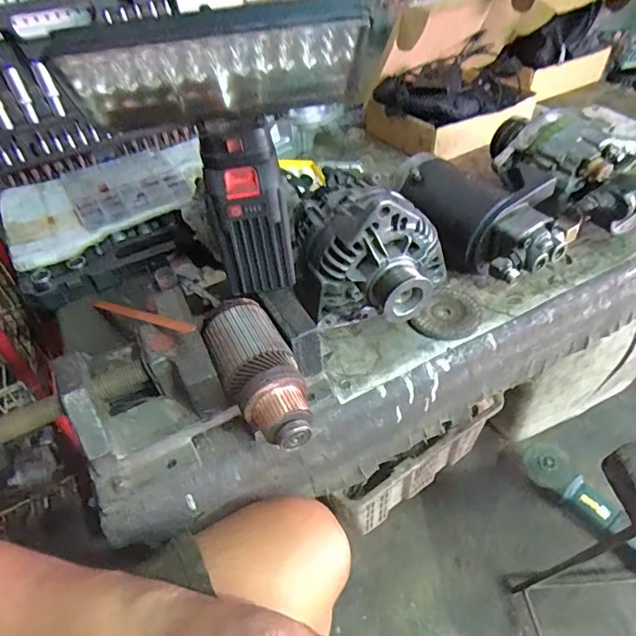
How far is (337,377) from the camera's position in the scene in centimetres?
56.6

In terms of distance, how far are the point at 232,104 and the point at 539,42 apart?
887 millimetres

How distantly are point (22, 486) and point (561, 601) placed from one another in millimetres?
983

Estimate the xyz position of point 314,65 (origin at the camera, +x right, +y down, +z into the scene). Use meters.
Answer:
(-0.003, -0.198, 0.379)

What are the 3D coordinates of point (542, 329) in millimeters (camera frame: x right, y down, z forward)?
(299, 15, 643)

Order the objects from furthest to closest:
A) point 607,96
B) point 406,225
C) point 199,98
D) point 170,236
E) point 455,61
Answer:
point 607,96 → point 455,61 → point 170,236 → point 406,225 → point 199,98

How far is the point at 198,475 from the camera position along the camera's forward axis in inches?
18.93

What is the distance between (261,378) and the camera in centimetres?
43.2

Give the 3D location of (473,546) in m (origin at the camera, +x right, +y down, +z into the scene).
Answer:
(0.306, 0.449, 0.949)

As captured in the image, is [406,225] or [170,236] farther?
[170,236]

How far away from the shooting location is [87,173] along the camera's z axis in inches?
32.00

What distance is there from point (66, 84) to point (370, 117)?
831 millimetres

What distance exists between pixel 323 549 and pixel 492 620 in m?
0.61

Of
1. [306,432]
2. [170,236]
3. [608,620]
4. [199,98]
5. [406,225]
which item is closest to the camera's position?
[199,98]

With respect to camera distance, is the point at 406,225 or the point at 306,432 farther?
the point at 406,225

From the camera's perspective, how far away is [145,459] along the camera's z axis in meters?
0.47

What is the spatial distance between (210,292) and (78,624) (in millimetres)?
421

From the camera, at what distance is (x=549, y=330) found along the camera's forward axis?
25.82 inches

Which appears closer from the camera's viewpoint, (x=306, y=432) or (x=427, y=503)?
(x=306, y=432)

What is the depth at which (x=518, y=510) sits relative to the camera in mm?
991

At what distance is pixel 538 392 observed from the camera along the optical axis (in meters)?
0.95

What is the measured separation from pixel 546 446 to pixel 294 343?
0.73 m

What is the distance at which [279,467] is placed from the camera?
519mm
